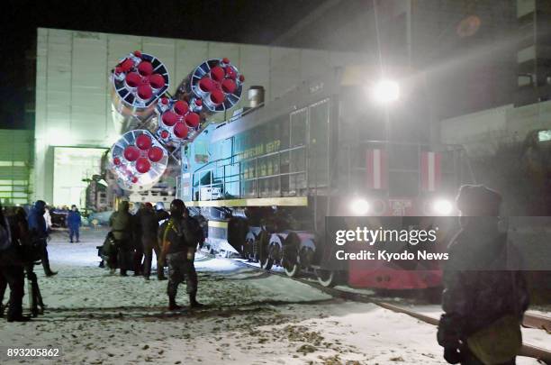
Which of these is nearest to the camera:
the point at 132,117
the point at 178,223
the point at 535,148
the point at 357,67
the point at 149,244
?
the point at 178,223

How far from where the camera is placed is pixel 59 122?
34781mm

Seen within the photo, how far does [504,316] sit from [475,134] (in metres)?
28.6

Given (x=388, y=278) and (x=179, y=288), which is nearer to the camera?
(x=388, y=278)

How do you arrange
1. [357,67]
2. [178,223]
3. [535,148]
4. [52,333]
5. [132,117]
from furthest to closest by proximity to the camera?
1. [535,148]
2. [132,117]
3. [357,67]
4. [178,223]
5. [52,333]

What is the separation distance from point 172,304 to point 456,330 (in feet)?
18.0

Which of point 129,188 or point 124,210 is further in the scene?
point 129,188

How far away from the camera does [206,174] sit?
1734 cm

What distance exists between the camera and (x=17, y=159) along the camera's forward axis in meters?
39.4

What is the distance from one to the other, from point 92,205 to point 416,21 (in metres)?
22.8

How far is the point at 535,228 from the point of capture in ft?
74.5

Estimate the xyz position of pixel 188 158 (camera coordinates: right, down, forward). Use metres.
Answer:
(-2.94, -0.82, 18.23)

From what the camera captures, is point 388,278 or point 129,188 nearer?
point 388,278

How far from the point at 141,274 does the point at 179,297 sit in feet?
10.3

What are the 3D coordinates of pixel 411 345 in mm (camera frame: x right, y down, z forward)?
(1468, 1754, 5801)

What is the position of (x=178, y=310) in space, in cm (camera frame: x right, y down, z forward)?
(-139, 183, 773)

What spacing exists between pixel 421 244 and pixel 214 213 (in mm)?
8528

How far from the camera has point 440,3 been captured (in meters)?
35.0

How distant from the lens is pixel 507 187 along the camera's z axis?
24812 millimetres

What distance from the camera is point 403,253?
8602 mm

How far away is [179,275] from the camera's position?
7.91m

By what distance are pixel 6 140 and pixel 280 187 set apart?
3484cm

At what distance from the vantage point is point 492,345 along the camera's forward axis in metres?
2.94
